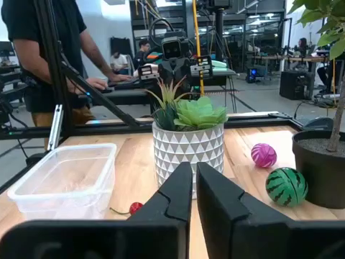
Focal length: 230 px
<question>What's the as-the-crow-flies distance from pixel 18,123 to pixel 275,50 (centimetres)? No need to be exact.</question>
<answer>487 centimetres</answer>
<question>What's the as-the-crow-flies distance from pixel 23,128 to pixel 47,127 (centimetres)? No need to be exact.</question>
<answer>8 centimetres</answer>
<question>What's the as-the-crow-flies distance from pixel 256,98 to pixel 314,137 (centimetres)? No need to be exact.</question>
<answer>401 centimetres</answer>
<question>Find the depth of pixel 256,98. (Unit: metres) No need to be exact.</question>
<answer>4.20 metres</answer>
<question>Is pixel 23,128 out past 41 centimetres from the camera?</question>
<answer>yep</answer>
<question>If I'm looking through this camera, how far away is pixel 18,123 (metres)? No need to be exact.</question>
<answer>0.86 metres</answer>
